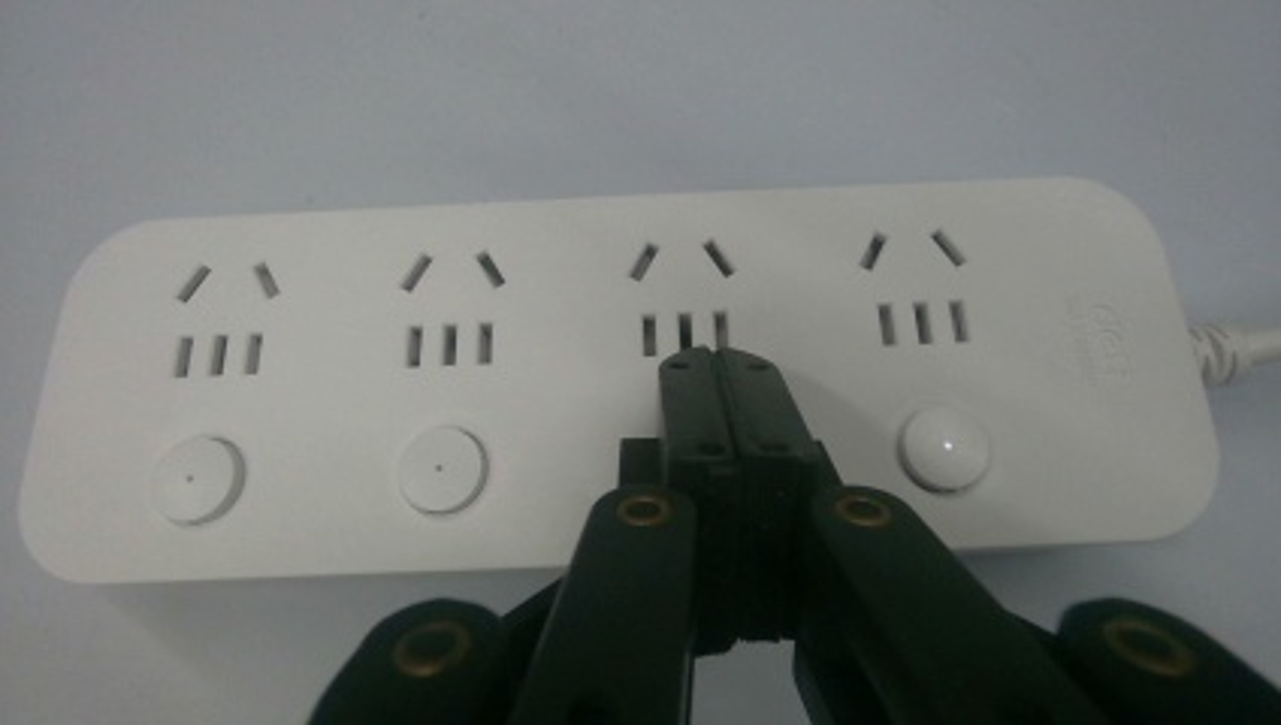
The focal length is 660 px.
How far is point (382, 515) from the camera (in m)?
0.11
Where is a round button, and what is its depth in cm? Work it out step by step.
Pixel: (944, 445)
Opposite edges: (901, 450), (989, 450)
Span in pixels = 989 - 901 = 88 px
Actual span ~ 1.5 cm
Depth = focal length * actual span / span in pixels = 660 * 1.5 / 88 = 11.2 cm
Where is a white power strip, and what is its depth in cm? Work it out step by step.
Pixel: (354, 385)
Opposite edges: (44, 404), (1191, 355)
Span in pixels = sqrt((1191 - 44)**2 + (404 - 355)**2) = 1148 px
Actual span ~ 20.2 cm
Depth = focal length * actual span / span in pixels = 660 * 20.2 / 1148 = 11.6 cm
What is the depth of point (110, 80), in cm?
17.3
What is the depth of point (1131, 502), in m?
0.11
